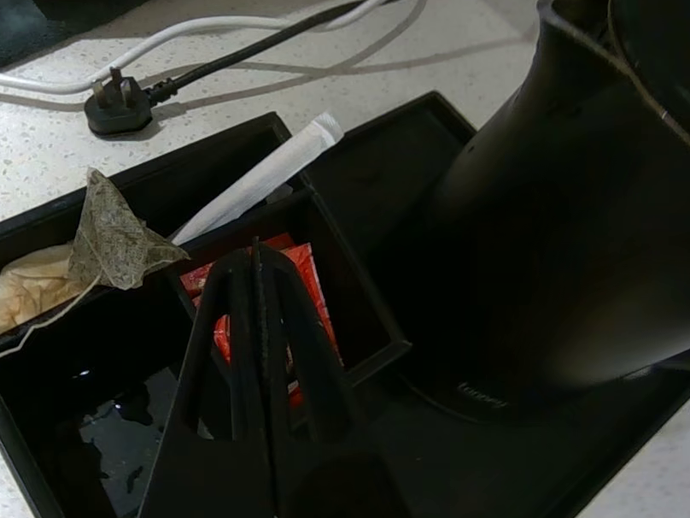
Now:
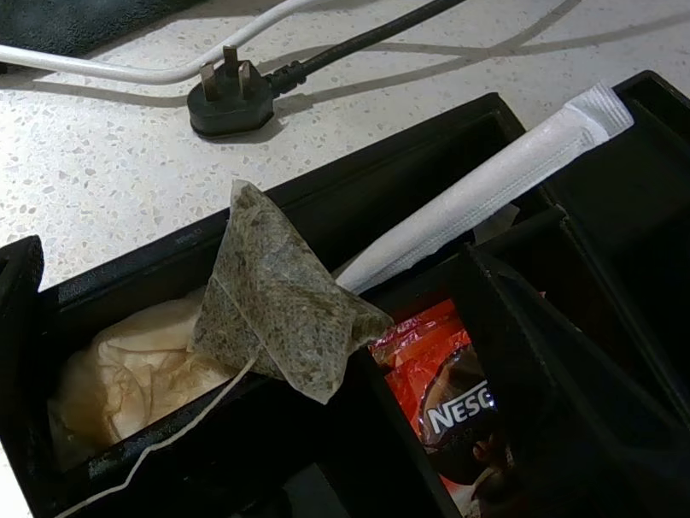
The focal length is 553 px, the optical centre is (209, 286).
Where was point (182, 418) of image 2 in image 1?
[55, 311]
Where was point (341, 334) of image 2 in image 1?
[139, 254]
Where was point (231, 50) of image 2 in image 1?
[116, 70]
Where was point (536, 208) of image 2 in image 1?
[299, 188]
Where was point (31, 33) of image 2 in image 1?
out of view
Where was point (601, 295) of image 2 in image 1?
[336, 243]
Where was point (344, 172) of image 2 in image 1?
[168, 163]
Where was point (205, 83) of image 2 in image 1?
[96, 95]
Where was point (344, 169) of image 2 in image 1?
[168, 161]
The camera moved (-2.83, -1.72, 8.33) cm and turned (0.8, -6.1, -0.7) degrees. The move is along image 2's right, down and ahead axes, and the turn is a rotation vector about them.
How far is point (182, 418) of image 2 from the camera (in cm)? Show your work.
In image 1: (55, 311)
Lens distortion: small
Corrected for the turn = (55, 311) rotated by (-0.8, 6.1, 0.7) degrees = (116, 317)
Disparity in y = 317 - 418 = -101 px
Pixels from centre = 317 - 286 = 31 px
Depth = (focal length * move down - pixels from centre * move ahead) / disparity = (553 * (-1.72) - 31 * 8.33) / (-101) = (-951.16 - 258.23) / (-101) = -1209.39 / (-101) = 12.0 cm
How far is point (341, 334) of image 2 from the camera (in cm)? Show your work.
In image 1: (139, 254)
Lens distortion: small
Corrected for the turn = (139, 254) rotated by (-0.8, 6.1, 0.7) degrees = (199, 261)
Disparity in x = 199 - 341 = -142 px
Pixels from centre = 199 - 209 = -10 px
Depth = (focal length * move right - pixels from centre * move ahead) / disparity = (553 * (-2.83) - (-10) * 8.33) / (-142) = (-1564.99 - (-83.3)) / (-142) = -1481.69 / (-142) = 10.4 cm
